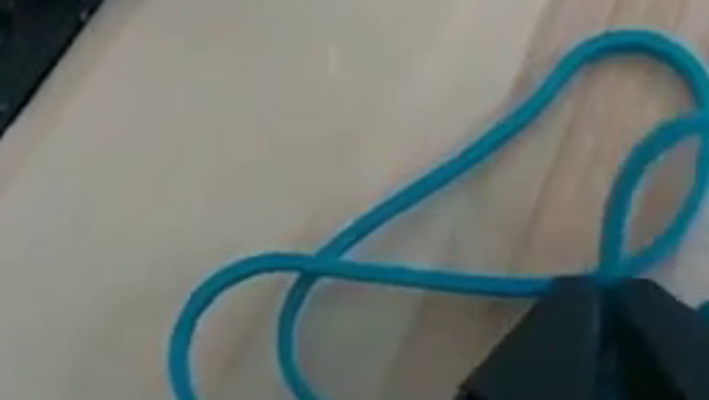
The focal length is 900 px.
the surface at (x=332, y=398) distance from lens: 114mm.
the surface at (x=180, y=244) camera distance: 128mm.
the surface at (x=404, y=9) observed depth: 136mm.
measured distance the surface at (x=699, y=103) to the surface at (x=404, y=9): 46mm.
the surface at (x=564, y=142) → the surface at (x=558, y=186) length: 7mm.
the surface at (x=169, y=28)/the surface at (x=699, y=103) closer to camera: The surface at (x=699, y=103).
